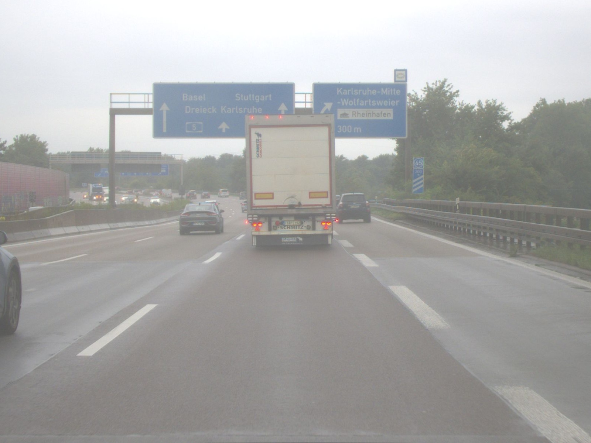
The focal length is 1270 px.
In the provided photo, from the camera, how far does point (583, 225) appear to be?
1148 inches

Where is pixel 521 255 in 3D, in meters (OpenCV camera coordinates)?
(5.59, 0.84, 31.27)

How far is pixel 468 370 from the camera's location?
1151 centimetres

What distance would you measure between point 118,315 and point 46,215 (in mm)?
38513

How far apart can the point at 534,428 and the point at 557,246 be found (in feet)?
74.0

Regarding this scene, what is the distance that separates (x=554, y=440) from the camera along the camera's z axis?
26.8ft

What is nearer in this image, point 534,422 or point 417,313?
point 534,422

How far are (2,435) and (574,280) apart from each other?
16549mm

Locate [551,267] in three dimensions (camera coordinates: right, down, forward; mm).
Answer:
(5410, 966, 26726)

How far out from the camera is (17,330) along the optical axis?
1502 centimetres

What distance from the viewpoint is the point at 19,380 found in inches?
427

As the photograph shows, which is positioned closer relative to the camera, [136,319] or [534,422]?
[534,422]

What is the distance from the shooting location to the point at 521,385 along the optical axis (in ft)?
34.6

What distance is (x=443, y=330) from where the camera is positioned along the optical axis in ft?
48.3

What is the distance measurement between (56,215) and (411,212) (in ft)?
69.8

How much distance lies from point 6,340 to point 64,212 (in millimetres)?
48042

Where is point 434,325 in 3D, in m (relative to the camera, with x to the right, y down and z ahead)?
(1.71, 1.27, 15.52)

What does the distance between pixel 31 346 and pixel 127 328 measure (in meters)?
1.88

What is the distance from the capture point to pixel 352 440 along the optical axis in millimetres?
8054

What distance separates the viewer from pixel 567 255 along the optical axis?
28180mm
